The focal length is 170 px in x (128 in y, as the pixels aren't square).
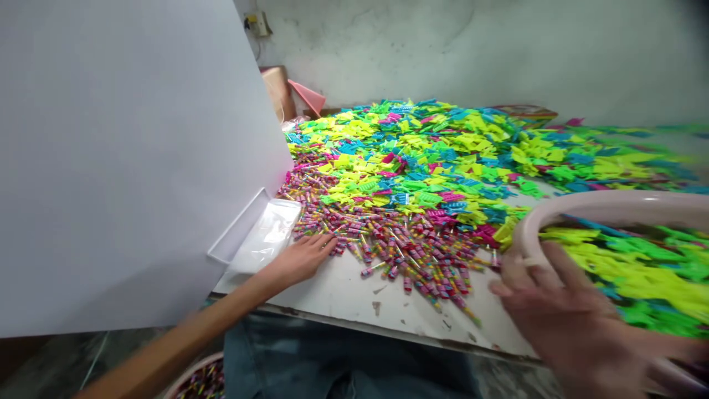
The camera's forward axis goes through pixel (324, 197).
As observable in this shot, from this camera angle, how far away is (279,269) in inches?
11.26

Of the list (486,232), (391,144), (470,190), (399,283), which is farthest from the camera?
(391,144)

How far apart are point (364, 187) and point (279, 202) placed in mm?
253

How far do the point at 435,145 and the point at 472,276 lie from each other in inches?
22.43

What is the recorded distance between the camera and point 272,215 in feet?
1.52

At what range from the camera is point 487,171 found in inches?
23.07

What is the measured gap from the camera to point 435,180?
0.55 meters

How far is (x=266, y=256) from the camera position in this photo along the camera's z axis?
0.35 m

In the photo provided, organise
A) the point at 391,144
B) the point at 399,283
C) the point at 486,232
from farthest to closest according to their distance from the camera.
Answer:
1. the point at 391,144
2. the point at 486,232
3. the point at 399,283

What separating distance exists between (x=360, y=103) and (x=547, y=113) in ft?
2.79

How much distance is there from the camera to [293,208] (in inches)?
18.94

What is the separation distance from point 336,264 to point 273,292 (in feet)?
0.51

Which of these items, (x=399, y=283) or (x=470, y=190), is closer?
(x=399, y=283)

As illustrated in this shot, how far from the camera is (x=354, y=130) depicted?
78.2 cm

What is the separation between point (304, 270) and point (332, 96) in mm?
1172

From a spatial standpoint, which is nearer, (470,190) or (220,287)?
(220,287)

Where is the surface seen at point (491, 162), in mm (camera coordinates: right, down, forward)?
(573, -162, 600)

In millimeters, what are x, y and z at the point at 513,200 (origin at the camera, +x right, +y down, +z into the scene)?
(556, 8, 514)

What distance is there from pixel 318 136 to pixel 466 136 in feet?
1.80

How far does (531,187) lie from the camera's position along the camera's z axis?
54.6 centimetres

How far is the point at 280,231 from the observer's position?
0.43 meters

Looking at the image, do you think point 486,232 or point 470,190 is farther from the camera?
point 470,190

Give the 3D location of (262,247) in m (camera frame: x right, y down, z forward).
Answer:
(-0.138, 0.143, 0.382)
